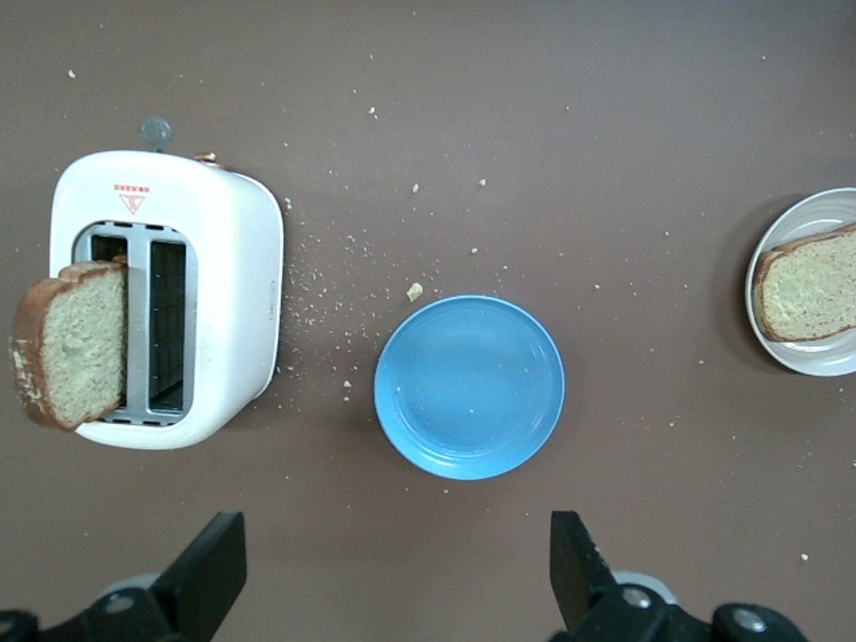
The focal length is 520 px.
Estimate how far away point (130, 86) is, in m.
0.496
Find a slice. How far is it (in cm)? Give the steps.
Position in the image: (70, 331)
Endpoints: (68, 266), (68, 430)
Size in pixels = 430 - 266 = 164 px
True size ~ 10.6 cm
Depth = focal length * true size / size in pixels = 520 * 10.6 / 164 = 33.6 cm
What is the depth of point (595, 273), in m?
0.549
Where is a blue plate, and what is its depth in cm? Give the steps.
Position in the image: (471, 375)
Endpoints: (375, 387), (563, 387)
Size in pixels = 563 - 375 = 188 px
True size ~ 19.8 cm
Depth = focal length * true size / size in pixels = 520 * 19.8 / 188 = 54.8 cm
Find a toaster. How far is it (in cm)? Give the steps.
Position in the image: (194, 226)
Endpoints: (166, 154), (166, 448)
Size in pixels = 448 - 154 = 294 px
True size ~ 21.5 cm
Depth = focal length * true size / size in pixels = 520 * 21.5 / 294 = 38.0 cm
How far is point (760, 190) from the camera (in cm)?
54.1
